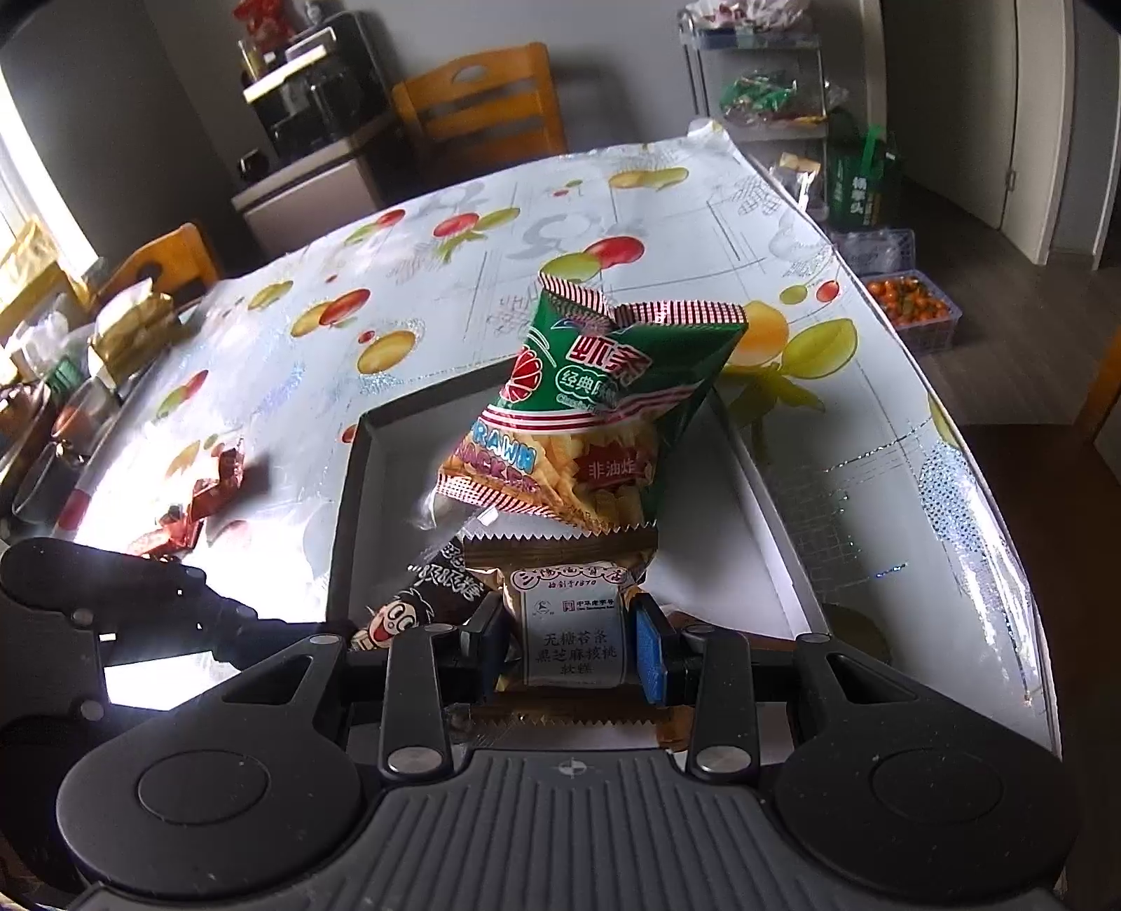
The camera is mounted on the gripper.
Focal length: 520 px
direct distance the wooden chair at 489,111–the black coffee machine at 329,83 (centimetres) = 45
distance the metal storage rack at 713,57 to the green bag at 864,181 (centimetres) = 53
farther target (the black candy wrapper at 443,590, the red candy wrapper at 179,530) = red candy wrapper
